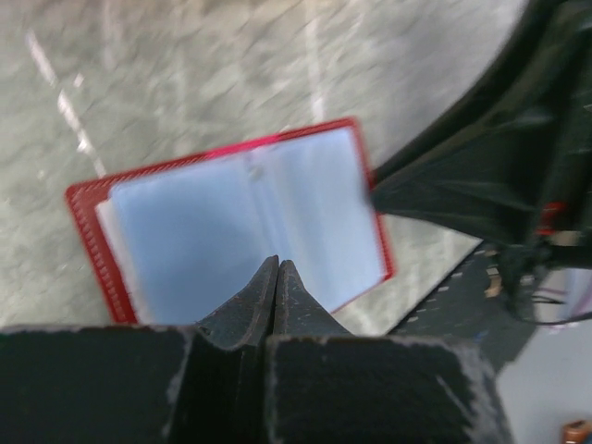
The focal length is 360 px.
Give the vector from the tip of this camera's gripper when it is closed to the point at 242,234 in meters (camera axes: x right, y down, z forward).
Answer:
(-0.019, -0.013, 0.025)

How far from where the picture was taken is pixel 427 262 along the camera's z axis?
26.7 centimetres

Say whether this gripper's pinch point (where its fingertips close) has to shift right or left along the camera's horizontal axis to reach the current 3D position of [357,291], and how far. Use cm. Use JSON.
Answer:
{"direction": "right", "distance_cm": 4.4}

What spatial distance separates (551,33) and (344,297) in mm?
153

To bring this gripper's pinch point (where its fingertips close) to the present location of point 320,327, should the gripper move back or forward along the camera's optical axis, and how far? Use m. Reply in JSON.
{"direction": "back", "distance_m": 0.070}

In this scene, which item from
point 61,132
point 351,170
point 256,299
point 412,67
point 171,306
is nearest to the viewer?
point 256,299

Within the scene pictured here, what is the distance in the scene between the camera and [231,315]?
0.284 ft

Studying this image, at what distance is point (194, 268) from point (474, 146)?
13.5 cm

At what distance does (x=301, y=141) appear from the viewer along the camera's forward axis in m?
0.191

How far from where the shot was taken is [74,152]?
0.139 m

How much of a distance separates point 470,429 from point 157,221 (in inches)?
5.73

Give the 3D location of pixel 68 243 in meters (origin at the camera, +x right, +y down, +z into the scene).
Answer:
(-0.087, 0.007, 0.138)

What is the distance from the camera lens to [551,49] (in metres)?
0.124

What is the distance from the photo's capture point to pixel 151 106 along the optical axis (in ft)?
0.509

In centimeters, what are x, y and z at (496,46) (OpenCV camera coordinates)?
(18.3, -16.1, 32.4)

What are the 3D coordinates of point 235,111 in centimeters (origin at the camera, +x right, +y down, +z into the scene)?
(-2.9, -5.6, 17.8)

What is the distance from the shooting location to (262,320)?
84 mm

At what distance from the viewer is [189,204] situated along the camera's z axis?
0.522ft

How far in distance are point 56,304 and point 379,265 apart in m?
0.172

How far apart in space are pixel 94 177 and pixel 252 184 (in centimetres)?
6.8

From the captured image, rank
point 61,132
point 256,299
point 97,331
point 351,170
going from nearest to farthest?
point 97,331 < point 256,299 < point 61,132 < point 351,170

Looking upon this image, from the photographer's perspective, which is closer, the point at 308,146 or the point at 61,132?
the point at 61,132

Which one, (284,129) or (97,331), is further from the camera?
(284,129)

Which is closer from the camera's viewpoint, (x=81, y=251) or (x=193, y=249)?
(x=81, y=251)

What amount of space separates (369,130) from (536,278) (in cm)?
24.8

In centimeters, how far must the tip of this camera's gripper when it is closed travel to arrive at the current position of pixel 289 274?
2.8

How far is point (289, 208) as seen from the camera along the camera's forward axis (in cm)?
18.8
